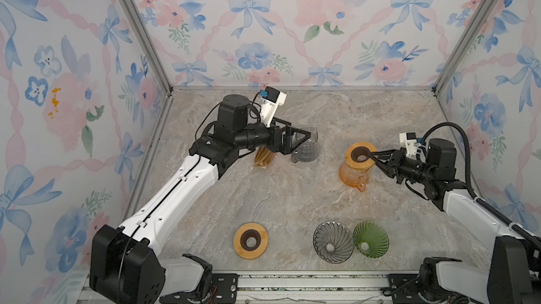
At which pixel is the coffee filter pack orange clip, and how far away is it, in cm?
(263, 157), 97.0 cm
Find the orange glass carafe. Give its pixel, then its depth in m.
(352, 179), 0.973 m
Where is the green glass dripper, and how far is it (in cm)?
(371, 238), 82.6 cm
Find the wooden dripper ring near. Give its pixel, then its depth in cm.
(250, 240), 83.6 cm
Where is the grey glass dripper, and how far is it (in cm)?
(333, 242), 81.4 cm
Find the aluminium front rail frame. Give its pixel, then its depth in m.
(254, 290), 0.768 m
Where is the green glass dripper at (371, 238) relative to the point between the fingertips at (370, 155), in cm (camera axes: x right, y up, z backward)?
-0.7, -23.9, 3.0
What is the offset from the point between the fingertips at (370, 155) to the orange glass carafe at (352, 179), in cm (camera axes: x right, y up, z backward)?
-2.9, -9.8, -11.7
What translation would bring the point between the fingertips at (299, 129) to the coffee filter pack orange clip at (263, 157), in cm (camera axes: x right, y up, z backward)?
-11.2, -10.7, -22.9
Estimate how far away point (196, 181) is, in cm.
50.9
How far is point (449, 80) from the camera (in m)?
1.210
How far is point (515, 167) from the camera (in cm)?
84.3
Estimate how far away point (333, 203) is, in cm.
91.8
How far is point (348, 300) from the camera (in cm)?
74.4
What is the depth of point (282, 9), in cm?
101.1
